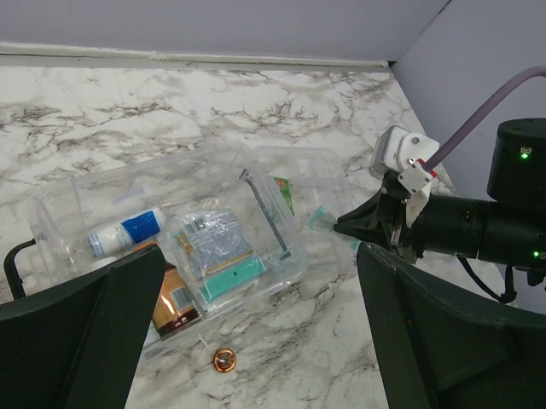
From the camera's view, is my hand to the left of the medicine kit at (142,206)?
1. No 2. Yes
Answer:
1.
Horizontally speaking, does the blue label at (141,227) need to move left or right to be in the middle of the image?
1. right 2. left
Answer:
1.
